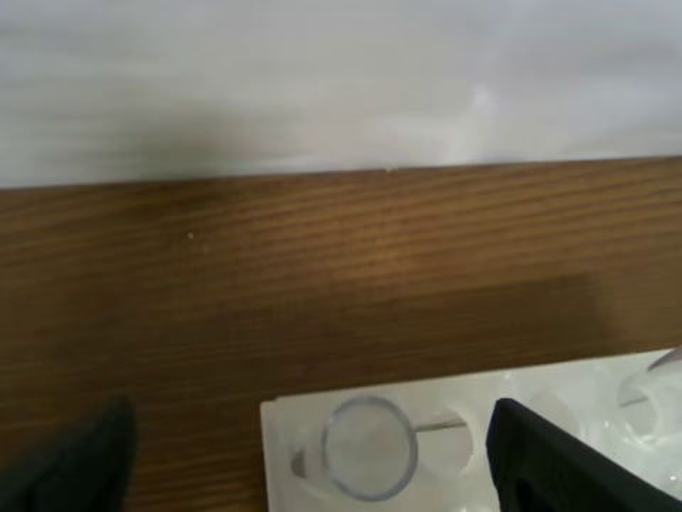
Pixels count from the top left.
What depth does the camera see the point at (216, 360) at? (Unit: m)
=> 0.209 metres or so.
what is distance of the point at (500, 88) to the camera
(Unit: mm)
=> 237 millimetres or so.
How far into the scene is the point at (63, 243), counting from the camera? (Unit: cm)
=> Close to 22.5 centimetres.
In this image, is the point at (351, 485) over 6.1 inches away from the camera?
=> no
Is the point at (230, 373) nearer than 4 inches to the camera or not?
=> no
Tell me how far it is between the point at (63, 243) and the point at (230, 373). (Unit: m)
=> About 0.111 metres.
